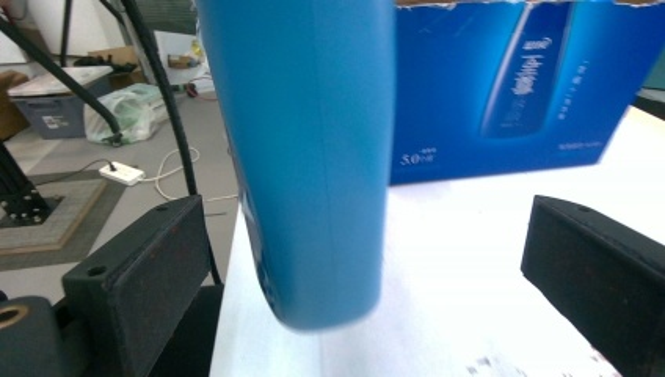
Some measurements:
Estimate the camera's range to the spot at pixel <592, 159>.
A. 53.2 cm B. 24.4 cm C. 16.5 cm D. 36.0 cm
D. 36.0 cm
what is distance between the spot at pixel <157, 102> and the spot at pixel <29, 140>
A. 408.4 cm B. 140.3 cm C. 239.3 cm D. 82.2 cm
D. 82.2 cm
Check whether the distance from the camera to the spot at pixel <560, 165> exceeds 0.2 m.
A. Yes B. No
A. Yes
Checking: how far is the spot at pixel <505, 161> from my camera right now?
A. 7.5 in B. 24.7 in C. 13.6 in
C. 13.6 in
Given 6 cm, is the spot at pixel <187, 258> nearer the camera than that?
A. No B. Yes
A. No
